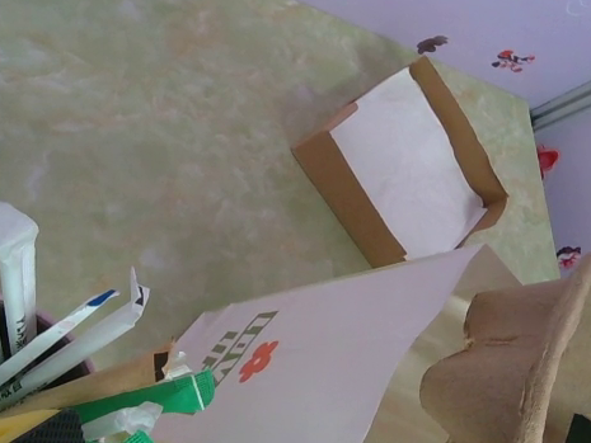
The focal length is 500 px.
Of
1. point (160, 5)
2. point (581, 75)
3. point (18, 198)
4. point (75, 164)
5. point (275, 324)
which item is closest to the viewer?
point (275, 324)

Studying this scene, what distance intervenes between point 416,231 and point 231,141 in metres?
0.22

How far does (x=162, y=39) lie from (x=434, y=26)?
349 millimetres

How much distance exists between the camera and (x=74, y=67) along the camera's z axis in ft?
1.33

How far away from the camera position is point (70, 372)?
207 millimetres

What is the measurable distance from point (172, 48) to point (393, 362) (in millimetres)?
376

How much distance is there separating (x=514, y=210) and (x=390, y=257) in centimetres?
31.8

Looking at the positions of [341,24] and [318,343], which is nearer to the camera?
[318,343]

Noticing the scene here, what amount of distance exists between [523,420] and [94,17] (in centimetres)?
43.4

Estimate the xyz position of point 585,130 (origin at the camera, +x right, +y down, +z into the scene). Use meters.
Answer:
(0.478, -0.151, 0.807)

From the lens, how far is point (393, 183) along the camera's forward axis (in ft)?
1.79

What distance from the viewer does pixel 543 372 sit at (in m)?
0.14

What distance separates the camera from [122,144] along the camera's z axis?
0.41m

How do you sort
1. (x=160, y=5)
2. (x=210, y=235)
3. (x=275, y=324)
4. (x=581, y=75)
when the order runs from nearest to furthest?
(x=275, y=324)
(x=210, y=235)
(x=160, y=5)
(x=581, y=75)

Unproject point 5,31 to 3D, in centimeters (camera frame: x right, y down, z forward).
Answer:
(-21.4, -14.0, 38.3)

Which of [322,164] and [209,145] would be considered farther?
[322,164]

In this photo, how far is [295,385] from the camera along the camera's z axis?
0.22m

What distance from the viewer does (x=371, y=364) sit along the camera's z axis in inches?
7.67

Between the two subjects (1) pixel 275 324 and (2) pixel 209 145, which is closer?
(1) pixel 275 324

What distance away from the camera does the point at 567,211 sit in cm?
81.7

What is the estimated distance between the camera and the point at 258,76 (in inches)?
20.04

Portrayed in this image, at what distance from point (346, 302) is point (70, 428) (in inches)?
7.05

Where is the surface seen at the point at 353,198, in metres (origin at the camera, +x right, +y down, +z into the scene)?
(0.057, -0.022, 0.483)
